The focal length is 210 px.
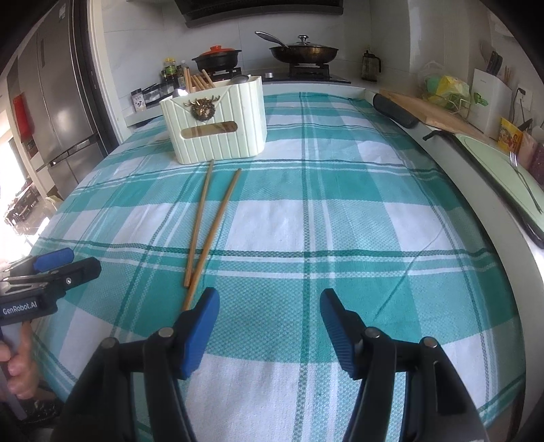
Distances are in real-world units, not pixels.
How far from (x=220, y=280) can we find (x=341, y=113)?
533 mm

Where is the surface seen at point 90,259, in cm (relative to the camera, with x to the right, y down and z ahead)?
(-14.8, 2.0, 12.7)

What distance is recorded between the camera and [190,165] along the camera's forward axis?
334 millimetres

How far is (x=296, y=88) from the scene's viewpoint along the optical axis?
60.1 centimetres

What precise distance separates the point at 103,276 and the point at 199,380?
0.17 m

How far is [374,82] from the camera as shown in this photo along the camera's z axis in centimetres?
80.5

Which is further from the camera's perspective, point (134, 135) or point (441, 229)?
point (134, 135)

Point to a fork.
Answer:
(520, 177)

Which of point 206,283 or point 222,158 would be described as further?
point 222,158

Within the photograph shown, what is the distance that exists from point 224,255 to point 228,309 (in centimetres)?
5.7

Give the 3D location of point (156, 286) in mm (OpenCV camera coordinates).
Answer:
(-107, 49, 175)

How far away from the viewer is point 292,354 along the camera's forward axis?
0.13 metres

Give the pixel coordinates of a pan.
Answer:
(303, 51)

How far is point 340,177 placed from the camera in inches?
10.44

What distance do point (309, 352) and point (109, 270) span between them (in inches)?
8.97

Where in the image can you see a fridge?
[58,112]

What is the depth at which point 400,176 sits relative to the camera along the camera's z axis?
25.9 centimetres

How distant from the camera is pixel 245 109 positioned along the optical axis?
26.1 centimetres

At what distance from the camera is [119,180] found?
346 millimetres

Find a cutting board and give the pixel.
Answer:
(431, 112)

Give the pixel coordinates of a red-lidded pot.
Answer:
(218, 57)

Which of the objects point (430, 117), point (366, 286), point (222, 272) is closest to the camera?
point (366, 286)
